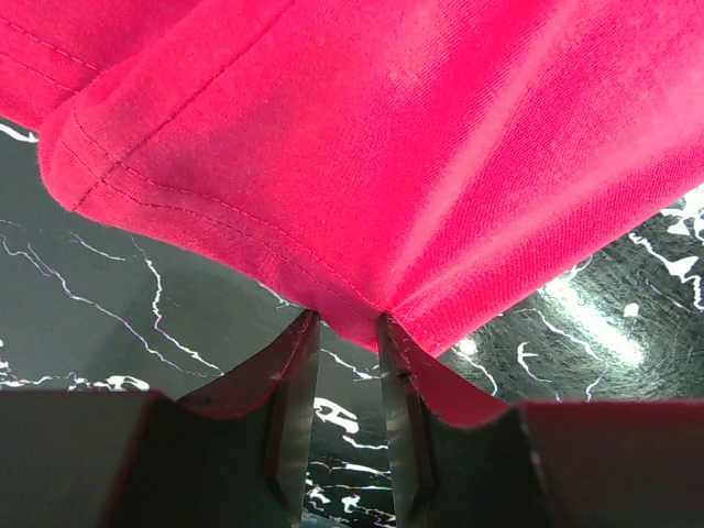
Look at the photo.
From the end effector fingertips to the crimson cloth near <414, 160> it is 64 mm.
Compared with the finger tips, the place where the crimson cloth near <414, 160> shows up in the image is higher.
